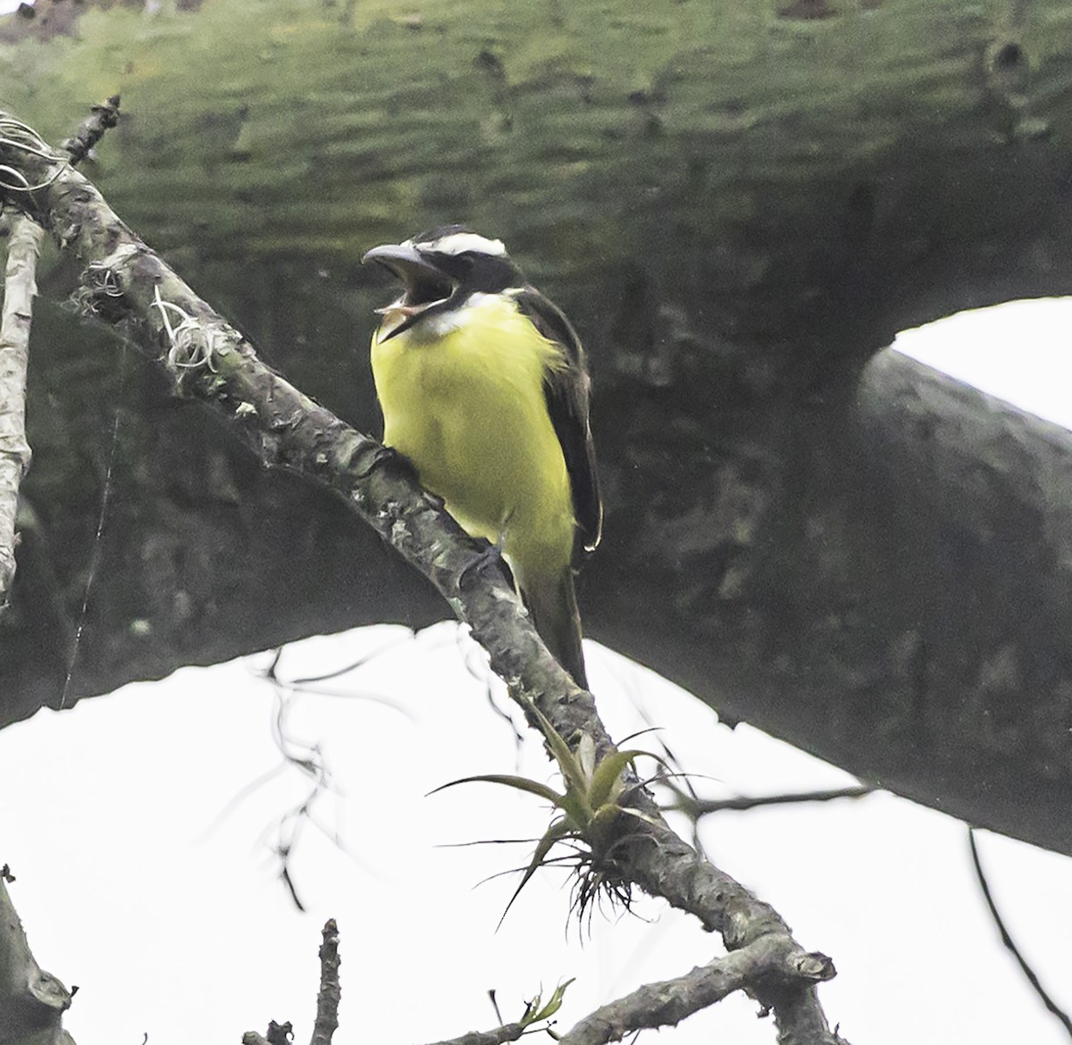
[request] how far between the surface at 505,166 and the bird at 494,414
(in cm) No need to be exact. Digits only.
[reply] 11
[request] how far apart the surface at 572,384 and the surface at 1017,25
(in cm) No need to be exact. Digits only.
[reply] 23
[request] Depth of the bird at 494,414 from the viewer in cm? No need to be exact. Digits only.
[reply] 80
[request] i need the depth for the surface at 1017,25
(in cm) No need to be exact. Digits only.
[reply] 79
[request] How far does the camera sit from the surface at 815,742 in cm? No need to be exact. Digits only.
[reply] 88
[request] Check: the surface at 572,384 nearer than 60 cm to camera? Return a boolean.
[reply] False
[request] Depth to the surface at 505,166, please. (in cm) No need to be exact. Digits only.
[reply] 82
